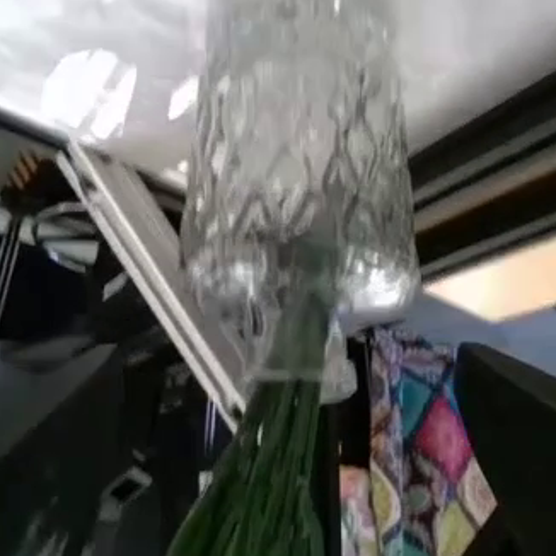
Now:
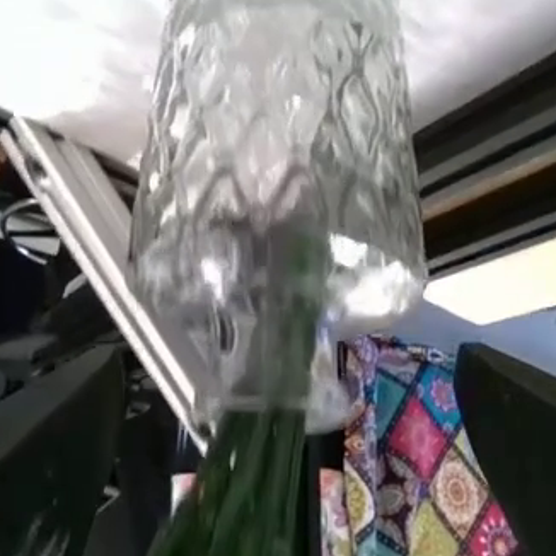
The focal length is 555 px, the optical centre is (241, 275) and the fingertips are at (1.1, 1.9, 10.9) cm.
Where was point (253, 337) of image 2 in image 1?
[279, 325]
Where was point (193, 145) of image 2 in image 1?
[230, 175]
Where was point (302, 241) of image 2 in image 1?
[317, 250]
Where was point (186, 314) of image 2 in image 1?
[224, 308]
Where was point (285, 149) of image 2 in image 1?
[303, 178]
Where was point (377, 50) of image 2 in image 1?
[377, 93]
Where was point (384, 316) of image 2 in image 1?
[387, 310]
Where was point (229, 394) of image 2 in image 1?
[263, 370]
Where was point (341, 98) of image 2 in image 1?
[347, 136]
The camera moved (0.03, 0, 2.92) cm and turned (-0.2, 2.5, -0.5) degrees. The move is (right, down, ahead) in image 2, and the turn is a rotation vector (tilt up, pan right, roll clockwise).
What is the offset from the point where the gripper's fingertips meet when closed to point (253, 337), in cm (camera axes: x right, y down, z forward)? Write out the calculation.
Match in image 1: (279, 325)
Lens distortion: small
With the camera's turn undone = (279, 325) rotated by (0.2, -2.5, 0.5) degrees = (254, 323)
Parallax in y = 323 - 337 = -14 px
Pixels from centre = 323 - 275 = 48 px
Depth = (focal length * move down - pixels from centre * move ahead) / parallax = (555 * 0 - 48 * 2.92) / (-14) = (0 - 140.16) / (-14) = -140.16 / (-14) = 10.0 cm
Right of the camera = (x - centre x) * depth / focal length = (253 - 241) * 10.0 / 555 = 0.2 cm
Down from the camera = (y - centre y) * depth / focal length = (337 - 275) * 10.0 / 555 = 1.1 cm
From the fingertips = (right, down, depth) - fingertips = (0.2, 1.1, 10.0) - (1.1, 1.9, 10.9) = (-0.9, -0.8, -0.9) cm
Would closing now pinch that exact spot? maybe
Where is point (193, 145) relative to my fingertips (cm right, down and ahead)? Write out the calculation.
Match in image 1: (230, 175)
Lens distortion: small
With the camera's turn undone = (230, 175) rotated by (0.2, -2.5, 0.5) degrees = (207, 173)
Parallax in y = 173 - 145 = 28 px
Pixels from centre = 173 - 275 = -102 px
Depth = (focal length * move down - pixels from centre * move ahead) / parallax = (555 * 0 - (-102) * 2.92) / 28 = (0 - (-297.84)) / 28 = 297.84 / 28 = 10.6 cm
Right of the camera = (x - centre x) * depth / focal length = (193 - 241) * 10.6 / 555 = -0.9 cm
Down from the camera = (y - centre y) * depth / focal length = (145 - 275) * 10.6 / 555 = -2.5 cm
From the fingertips = (right, down, depth) - fingertips = (-0.9, -2.5, 10.6) - (1.1, 1.9, 10.9) = (-2.0, -4.4, -0.3) cm
Would closing now pinch that exact spot? no
